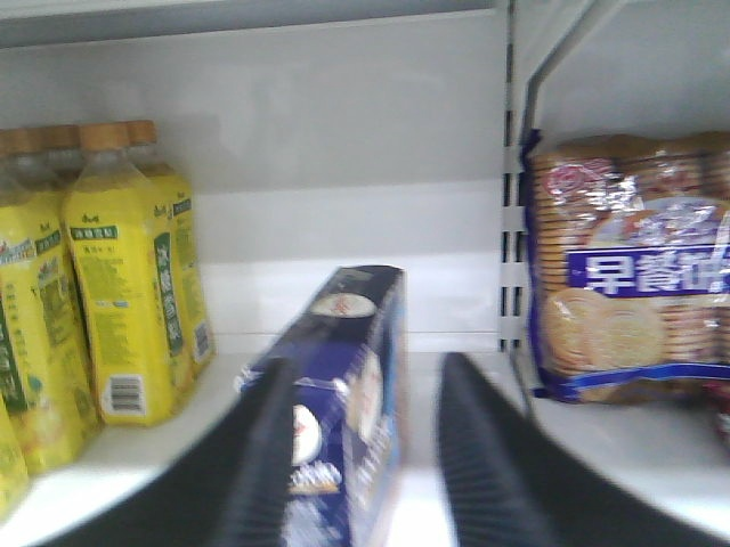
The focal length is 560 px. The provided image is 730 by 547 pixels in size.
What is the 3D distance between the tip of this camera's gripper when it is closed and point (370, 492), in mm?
140

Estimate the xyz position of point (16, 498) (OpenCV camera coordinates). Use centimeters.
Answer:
(-20.2, 14.0, 33.1)

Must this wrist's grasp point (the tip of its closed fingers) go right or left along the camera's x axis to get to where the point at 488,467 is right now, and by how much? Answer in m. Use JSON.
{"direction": "right", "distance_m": 0.019}

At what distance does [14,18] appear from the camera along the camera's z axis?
1.092ft

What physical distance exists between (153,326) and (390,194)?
21.3cm

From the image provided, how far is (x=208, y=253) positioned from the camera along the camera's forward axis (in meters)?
0.505

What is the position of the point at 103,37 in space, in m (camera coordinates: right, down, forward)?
(-0.203, -0.172, 0.442)

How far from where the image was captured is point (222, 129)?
18.67 inches

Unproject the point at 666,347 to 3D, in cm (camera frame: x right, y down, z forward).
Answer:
(20.1, 5.9, 38.0)

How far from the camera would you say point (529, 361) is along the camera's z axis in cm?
47.3

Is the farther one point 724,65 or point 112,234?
point 724,65

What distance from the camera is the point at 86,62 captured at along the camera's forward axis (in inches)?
18.48

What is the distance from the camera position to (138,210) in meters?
0.379

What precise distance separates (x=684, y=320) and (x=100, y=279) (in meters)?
0.390

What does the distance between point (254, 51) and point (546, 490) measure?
0.443 metres

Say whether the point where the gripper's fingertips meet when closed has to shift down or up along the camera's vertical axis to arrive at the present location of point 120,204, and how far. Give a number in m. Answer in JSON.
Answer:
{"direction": "up", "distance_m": 0.065}

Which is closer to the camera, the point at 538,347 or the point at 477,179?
the point at 538,347

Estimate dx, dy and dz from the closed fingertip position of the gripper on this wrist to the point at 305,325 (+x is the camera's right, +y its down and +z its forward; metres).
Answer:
(-0.027, 0.000, 0.134)

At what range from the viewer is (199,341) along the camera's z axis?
0.485 m

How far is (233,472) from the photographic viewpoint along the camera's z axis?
7.6 centimetres

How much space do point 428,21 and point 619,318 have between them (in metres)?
0.258

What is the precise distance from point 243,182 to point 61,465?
0.248 m

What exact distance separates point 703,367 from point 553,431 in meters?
0.107

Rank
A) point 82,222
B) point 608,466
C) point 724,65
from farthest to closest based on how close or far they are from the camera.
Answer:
point 724,65
point 82,222
point 608,466

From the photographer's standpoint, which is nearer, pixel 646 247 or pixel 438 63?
pixel 646 247

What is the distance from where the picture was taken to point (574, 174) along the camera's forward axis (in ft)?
1.275

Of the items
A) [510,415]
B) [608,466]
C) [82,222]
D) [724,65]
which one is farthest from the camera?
[724,65]
